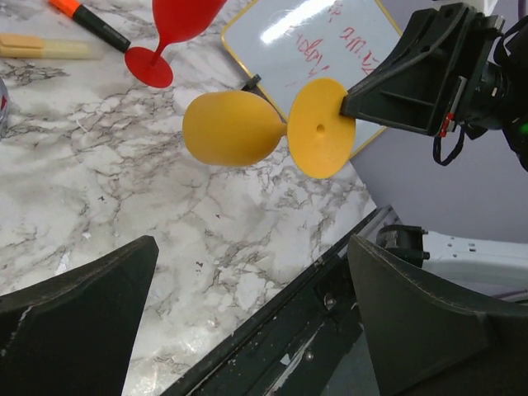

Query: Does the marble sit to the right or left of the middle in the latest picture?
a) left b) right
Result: a)
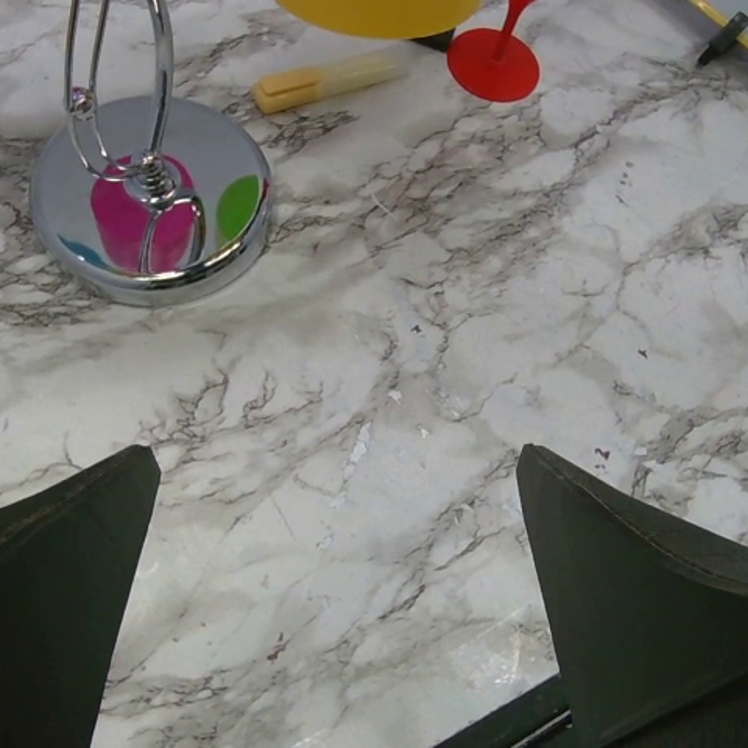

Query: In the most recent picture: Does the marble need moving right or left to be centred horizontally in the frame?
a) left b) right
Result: a)
